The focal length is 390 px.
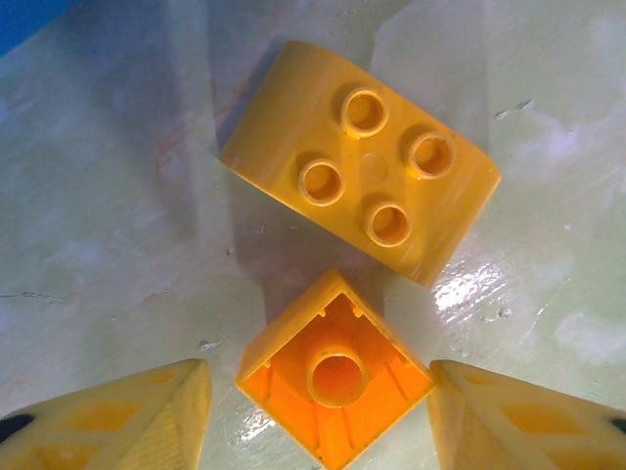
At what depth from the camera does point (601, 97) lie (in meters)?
0.10

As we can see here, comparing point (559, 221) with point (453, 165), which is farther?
point (559, 221)

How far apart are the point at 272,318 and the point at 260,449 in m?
0.04

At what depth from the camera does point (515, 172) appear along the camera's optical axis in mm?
101

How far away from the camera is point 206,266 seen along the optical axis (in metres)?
0.10

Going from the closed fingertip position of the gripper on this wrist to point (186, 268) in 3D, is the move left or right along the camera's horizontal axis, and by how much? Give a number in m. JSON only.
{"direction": "left", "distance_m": 0.034}

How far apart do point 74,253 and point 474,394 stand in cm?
9.9

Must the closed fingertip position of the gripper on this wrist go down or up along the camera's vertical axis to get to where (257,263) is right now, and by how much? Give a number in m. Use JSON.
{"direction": "up", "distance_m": 0.022}

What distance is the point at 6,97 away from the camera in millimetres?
92

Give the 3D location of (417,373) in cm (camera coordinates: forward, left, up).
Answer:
(8.4, -2.3, -3.1)

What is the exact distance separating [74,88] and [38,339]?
65 mm

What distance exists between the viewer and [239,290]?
10.2 cm

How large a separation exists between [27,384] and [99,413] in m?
0.05

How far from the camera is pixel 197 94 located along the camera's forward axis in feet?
0.31

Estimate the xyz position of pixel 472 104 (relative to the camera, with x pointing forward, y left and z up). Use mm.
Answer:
(98, -41, 34)

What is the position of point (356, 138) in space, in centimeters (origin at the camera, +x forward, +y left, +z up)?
(7.7, -0.9, 1.9)

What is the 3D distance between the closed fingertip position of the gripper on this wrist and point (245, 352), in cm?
1.8

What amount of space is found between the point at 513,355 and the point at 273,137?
0.294 feet

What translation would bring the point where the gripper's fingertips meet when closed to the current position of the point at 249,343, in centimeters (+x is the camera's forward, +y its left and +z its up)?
(0.7, 1.8, 0.1)

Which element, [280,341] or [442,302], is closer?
[280,341]

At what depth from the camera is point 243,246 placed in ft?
0.33

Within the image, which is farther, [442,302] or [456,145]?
[442,302]

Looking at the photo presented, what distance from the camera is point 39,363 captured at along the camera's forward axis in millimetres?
101

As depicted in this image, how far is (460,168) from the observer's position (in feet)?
0.27
